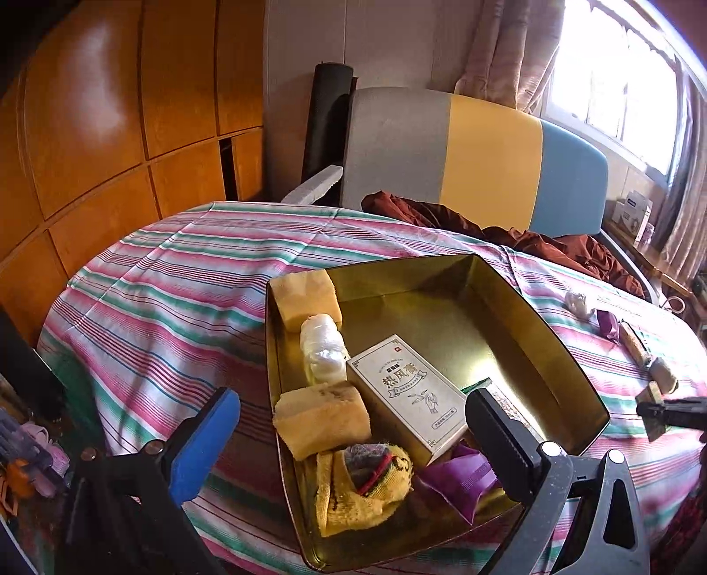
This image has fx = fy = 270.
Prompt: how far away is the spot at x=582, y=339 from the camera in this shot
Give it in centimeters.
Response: 29 cm.

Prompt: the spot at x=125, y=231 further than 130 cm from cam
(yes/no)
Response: No.

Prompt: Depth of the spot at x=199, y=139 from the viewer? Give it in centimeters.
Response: Depth: 74 cm.

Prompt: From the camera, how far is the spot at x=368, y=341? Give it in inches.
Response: Looks like 11 in.

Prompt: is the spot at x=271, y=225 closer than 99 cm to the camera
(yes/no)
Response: Yes.

